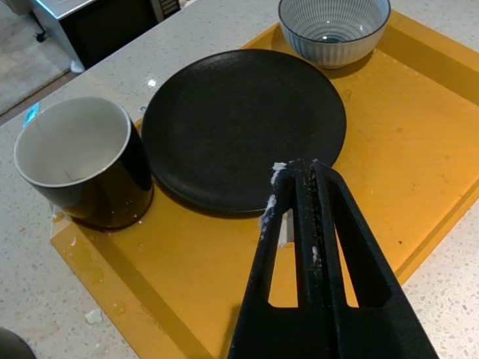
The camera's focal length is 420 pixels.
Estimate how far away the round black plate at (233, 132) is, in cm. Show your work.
Physical size ≈ 20.8 cm
Endpoints: (158, 183), (321, 73)
Size in the image = √((321 − 158)² + (183 − 73)²) = 197 px
Depth = focal length × physical size / size in the image = 420 × 20.8 / 197 = 44.3 cm
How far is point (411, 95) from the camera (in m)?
0.46
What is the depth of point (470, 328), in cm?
32.8
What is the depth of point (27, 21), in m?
2.12
